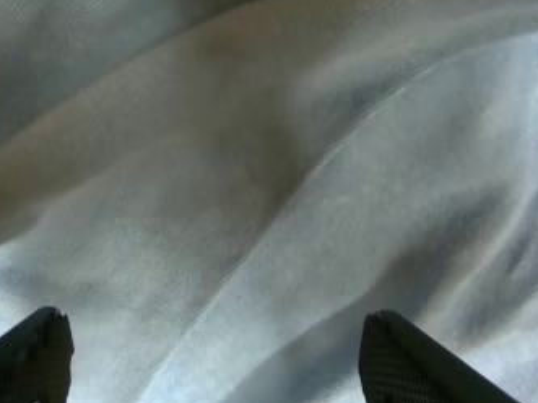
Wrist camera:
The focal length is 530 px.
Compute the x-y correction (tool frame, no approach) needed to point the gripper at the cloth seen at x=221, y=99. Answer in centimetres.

0.1 cm right and 3.5 cm up to line up with the cloth.

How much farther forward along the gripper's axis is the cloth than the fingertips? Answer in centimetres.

3.0 cm forward.

